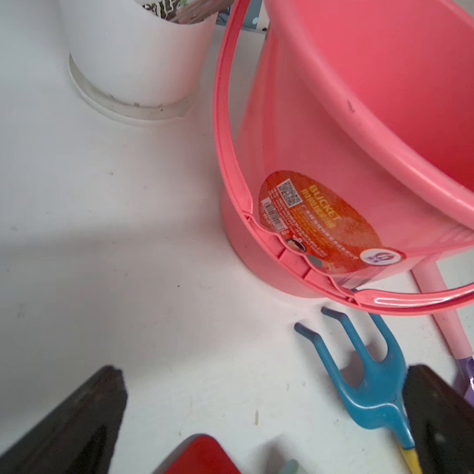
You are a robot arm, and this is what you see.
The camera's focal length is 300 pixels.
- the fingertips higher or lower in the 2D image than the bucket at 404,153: lower
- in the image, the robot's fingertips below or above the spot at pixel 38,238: below
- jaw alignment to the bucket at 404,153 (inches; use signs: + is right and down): (+1.9, -2.2)
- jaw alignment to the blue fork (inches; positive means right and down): (+3.1, +5.3)
